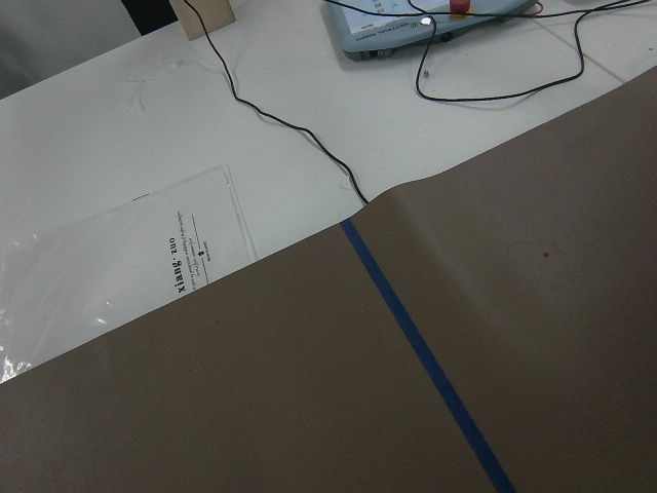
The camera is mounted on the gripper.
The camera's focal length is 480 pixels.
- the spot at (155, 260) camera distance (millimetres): 580
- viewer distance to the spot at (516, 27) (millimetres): 690
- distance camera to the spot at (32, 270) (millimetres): 613
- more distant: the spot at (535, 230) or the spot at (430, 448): spot at (535, 230)
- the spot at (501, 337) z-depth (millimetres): 339
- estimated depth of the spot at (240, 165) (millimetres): 646
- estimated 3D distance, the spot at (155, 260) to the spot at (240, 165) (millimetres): 169
